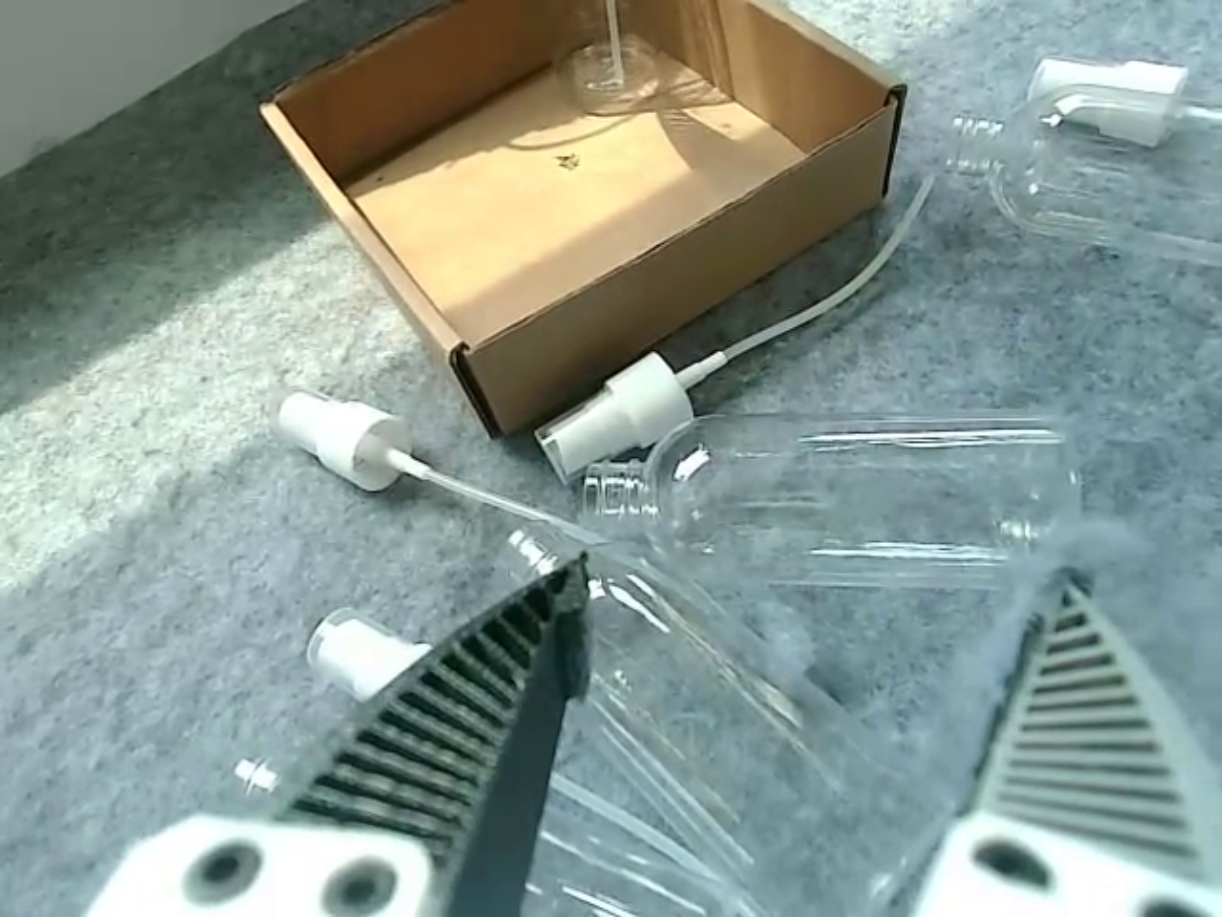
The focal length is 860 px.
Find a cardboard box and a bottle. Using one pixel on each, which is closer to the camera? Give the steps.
Cardboard box: pixel (545, 237), depth ≈ 30.0 cm
Bottle: pixel (766, 497), depth ≈ 23.4 cm
Depths: 23.4 < 30.0
Closer: bottle
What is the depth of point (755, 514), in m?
0.232
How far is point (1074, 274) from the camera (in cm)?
25.5
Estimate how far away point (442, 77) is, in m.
0.329
